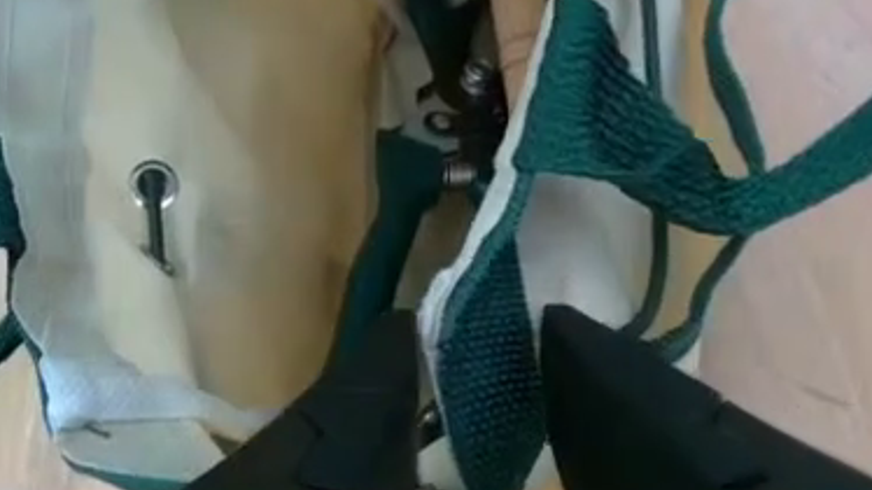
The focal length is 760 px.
Query: Which way should the end effector shift to line up with the bag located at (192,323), left or right?
Result: Left.
Query: How far should the end effector advance along its axis to be level with the bag?
Result: 4 centimetres.
